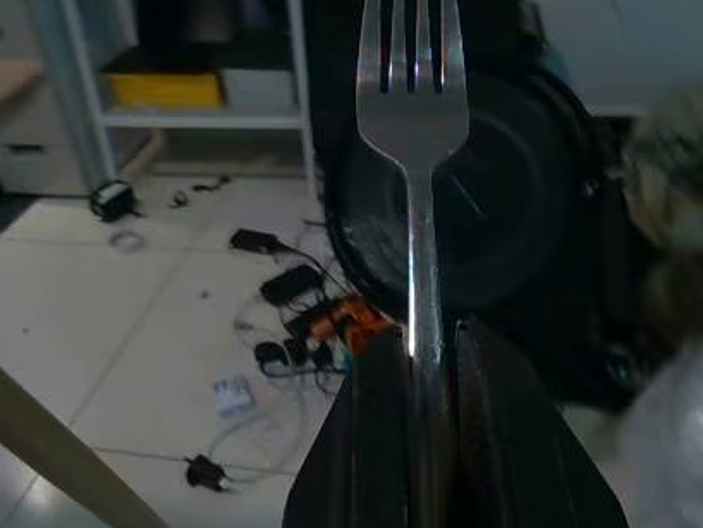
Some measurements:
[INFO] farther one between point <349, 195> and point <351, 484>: point <349, 195>
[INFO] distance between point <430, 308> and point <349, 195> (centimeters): 70.9
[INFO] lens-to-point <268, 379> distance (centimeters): 121.2
